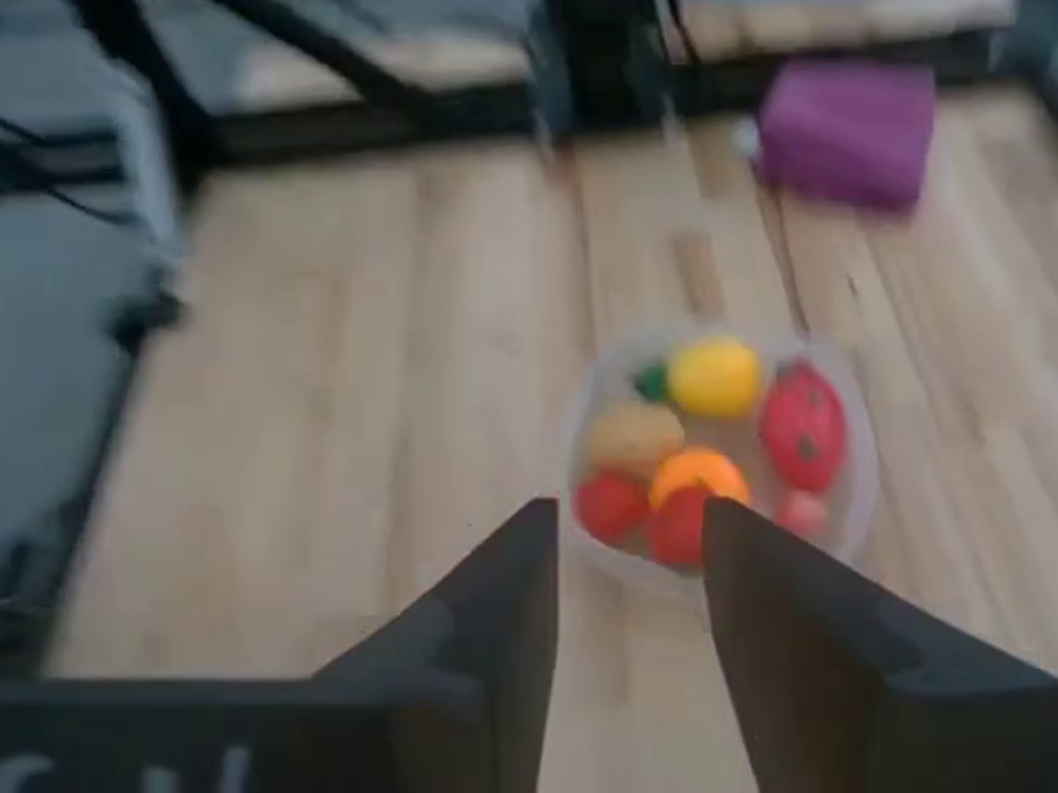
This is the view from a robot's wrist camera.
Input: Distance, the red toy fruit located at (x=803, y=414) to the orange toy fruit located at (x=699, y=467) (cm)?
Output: 6.8cm or so.
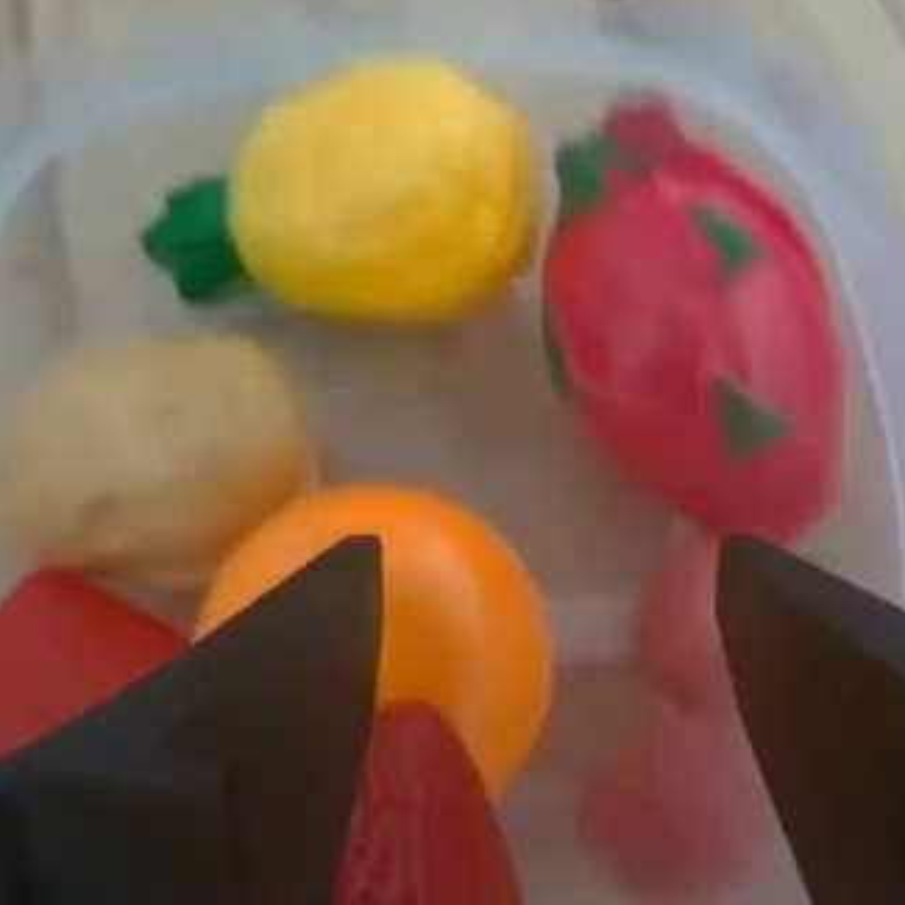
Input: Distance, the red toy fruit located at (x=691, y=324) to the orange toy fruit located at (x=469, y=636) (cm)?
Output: 5.9cm or so.
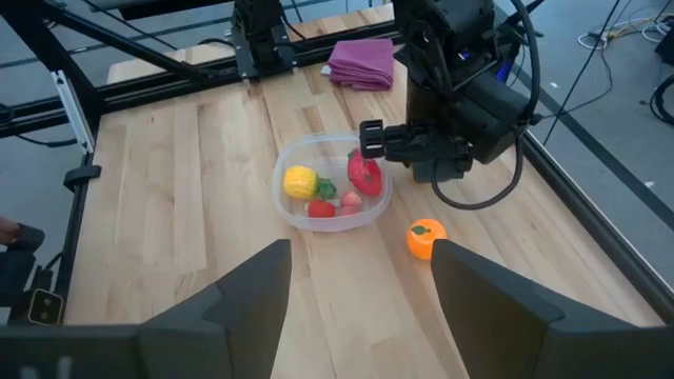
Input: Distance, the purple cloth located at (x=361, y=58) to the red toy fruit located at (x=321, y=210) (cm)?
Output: 35.8cm or so.
